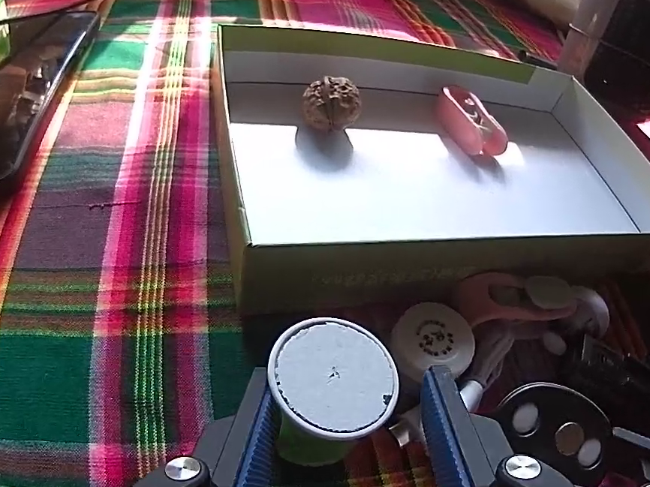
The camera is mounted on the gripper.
Operator: gripper aperture needed for the walnut at <332, 105>? Report lengths in centimeters.
Robot: Something like 2.8 centimetres.
Operator: how wide would u say the white lid at <332, 376> is
Report lengths in centimeters.
Robot: Approximately 3.4 centimetres.
Operator: The white lid at <332, 376> or the pink clip at <473, 129>, which one's closer?
Robot: The white lid is in front.
Operator: What distance is the walnut at <332, 105> from the camera at? Report lengths in centimeters.
Robot: The walnut at <332, 105> sits about 20.3 centimetres away.
